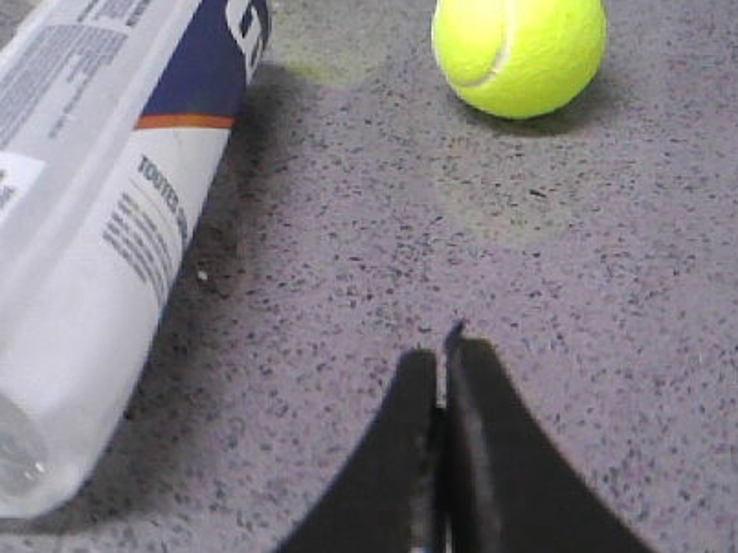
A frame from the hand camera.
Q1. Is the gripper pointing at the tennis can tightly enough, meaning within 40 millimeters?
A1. No.

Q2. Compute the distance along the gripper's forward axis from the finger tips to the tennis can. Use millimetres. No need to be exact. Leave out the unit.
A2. 91

